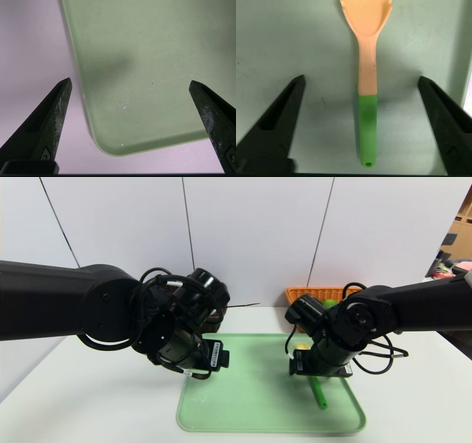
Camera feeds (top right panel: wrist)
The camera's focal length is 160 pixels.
If I'm looking through this camera, how far away is the yellow pasta spoon near (368, 61)? No need to be exact. Don't use digits.
ten centimetres
Depth to pixel (366, 28), please. No need to be exact. Don't use digits.
ten centimetres
How far away does pixel (277, 47) sit from the point where this was shot? No need to be exact. Don't use digits.
eleven centimetres
Let me know the depth of pixel (250, 26). No need to be exact. Don't use digits.
ten centimetres
